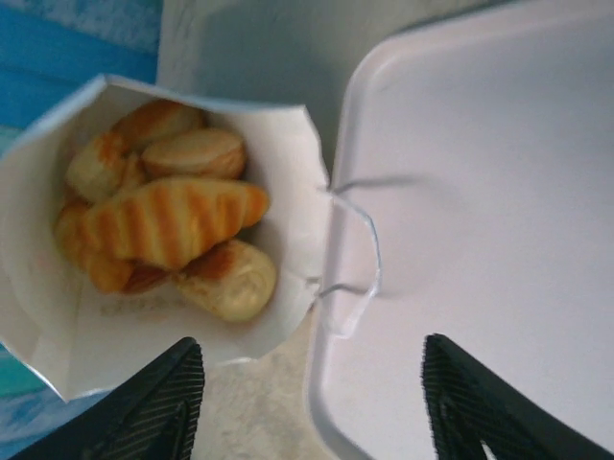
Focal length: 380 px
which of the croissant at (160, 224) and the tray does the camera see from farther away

The croissant.

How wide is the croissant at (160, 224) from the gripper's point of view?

Looks like 2.7 inches.

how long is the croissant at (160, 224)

Maybe 5.7 inches.

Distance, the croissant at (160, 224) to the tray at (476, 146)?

Roughly 8.8 inches in a straight line.

